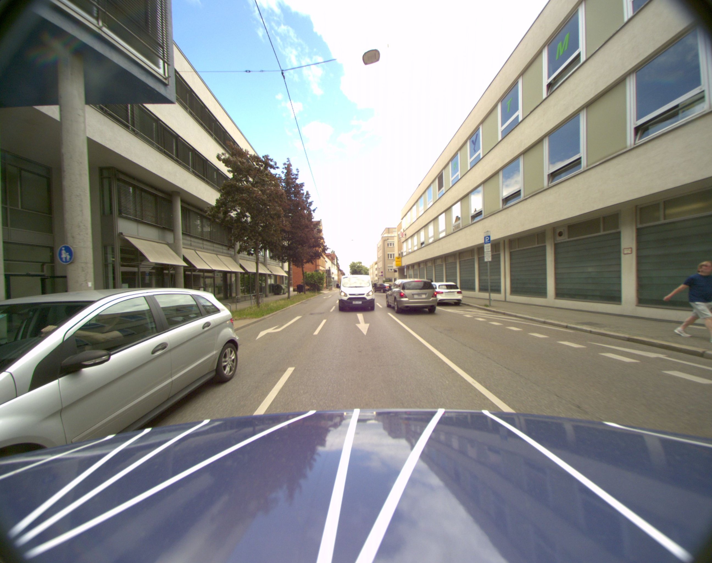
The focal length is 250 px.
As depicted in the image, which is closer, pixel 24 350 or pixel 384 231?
pixel 24 350

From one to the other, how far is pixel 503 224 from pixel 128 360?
53.9ft

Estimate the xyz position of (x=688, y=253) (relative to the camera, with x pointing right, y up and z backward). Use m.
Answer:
(9.56, 0.89, -7.23)

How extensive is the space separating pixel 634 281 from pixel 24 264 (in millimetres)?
22980

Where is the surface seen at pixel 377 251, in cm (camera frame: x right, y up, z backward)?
(560, 903, -6942)

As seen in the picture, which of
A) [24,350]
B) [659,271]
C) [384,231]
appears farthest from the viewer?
[384,231]

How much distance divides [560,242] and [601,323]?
15.7 feet

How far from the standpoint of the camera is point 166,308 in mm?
3300

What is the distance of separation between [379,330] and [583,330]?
6083 mm

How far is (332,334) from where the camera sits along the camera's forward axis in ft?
26.6

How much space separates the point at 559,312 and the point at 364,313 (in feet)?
28.8

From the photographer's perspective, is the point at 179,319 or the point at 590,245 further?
the point at 590,245

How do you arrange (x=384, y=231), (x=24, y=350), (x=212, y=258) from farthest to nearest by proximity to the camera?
(x=384, y=231) > (x=212, y=258) > (x=24, y=350)

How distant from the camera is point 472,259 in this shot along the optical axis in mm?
20112

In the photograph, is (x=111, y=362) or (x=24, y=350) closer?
(x=111, y=362)

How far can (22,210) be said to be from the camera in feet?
33.1

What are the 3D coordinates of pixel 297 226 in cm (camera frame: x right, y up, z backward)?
(-527, 502, -2180)

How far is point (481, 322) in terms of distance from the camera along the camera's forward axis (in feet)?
32.6

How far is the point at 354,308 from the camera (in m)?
12.9

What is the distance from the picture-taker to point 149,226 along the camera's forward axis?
12987 mm

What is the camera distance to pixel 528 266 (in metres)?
13.8

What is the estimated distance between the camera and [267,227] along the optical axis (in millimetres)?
14123

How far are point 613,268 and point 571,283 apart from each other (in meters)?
2.02
